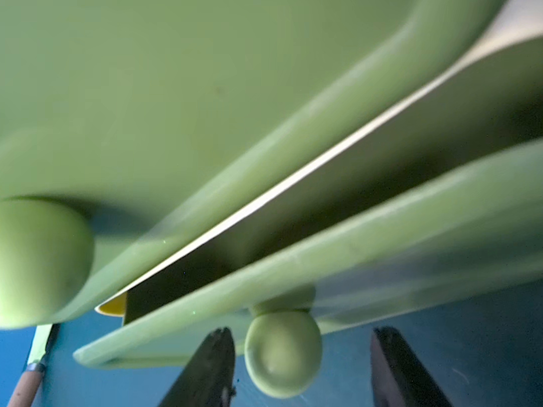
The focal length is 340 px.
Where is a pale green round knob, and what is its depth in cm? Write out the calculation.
Pixel: (18, 260)
Endpoints: (12, 328), (22, 199)
Apparent size = √((22 − 12)² + (328 − 199)²) = 129 px
Physical size ≈ 2.2 cm
Depth = focal length × physical size ÷ apparent size = 340 × 2.2 ÷ 129 = 5.8 cm
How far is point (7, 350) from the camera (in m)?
0.510
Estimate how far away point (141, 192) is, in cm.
6.3
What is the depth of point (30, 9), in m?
0.036
